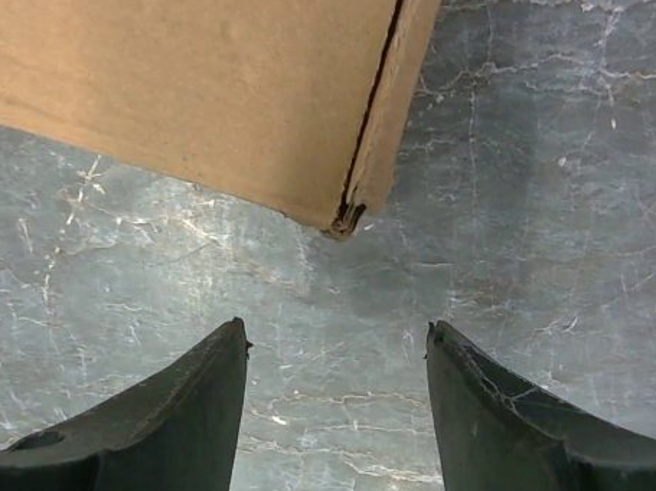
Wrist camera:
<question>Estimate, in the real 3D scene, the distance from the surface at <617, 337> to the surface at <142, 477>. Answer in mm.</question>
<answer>about 149 millimetres</answer>
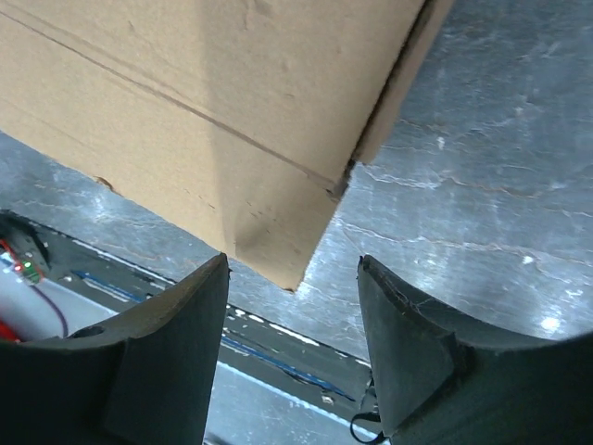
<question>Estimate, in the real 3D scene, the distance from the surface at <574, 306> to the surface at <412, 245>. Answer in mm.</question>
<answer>about 89 millimetres</answer>
